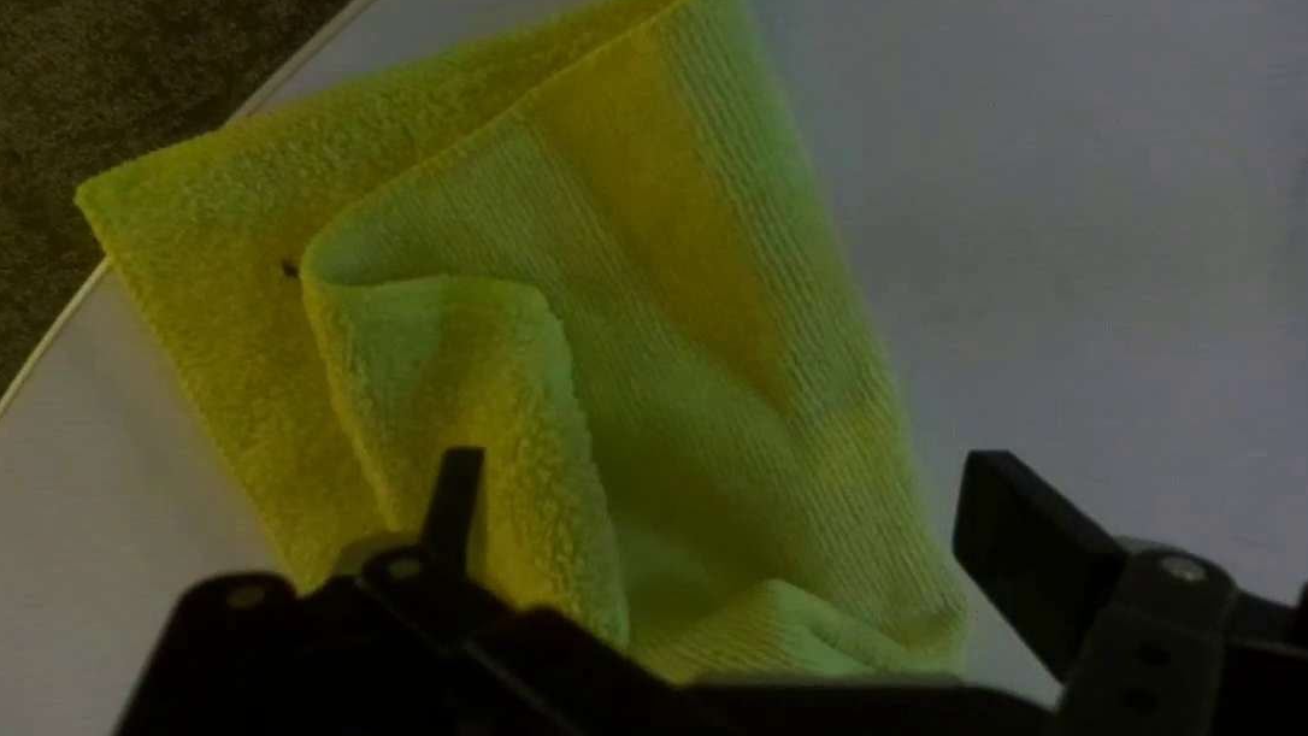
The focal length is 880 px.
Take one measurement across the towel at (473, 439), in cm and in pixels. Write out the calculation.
Physical span ≈ 16.1 cm
Endpoints: (261, 517), (859, 298)
Span in the image = √((859 - 261)² + (517 - 298)²) = 637 px
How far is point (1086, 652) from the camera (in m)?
0.092
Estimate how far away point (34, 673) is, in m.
0.285
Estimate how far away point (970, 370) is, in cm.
20.0
